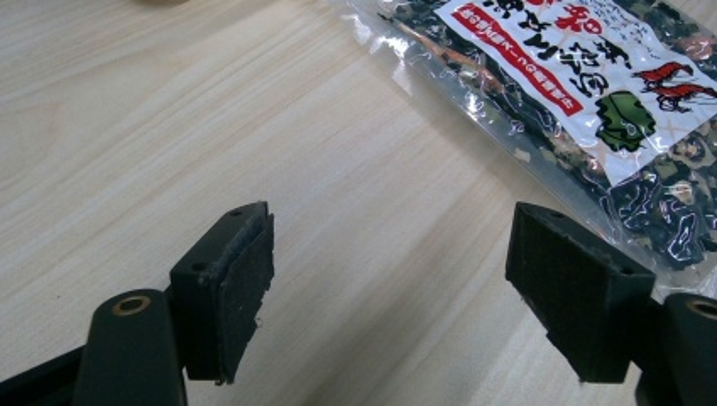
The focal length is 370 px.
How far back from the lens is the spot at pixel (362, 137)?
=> 16.3 cm
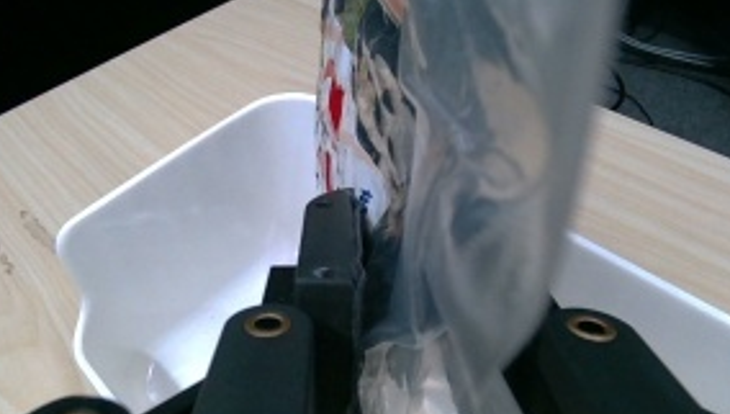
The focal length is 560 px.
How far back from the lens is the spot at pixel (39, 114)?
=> 40.5 cm
